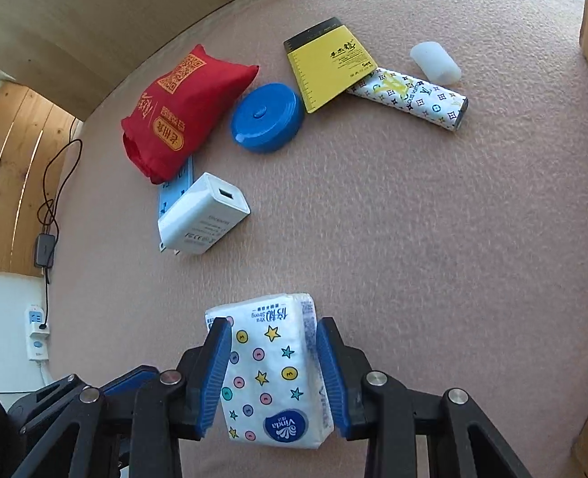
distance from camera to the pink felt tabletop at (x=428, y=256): 11.7 centimeters
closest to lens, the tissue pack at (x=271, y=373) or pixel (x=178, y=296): the tissue pack at (x=271, y=373)
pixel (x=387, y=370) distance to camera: 11.5 centimeters
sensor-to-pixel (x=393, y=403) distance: 6.5 centimeters
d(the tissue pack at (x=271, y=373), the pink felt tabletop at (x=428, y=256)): 8.8 centimeters
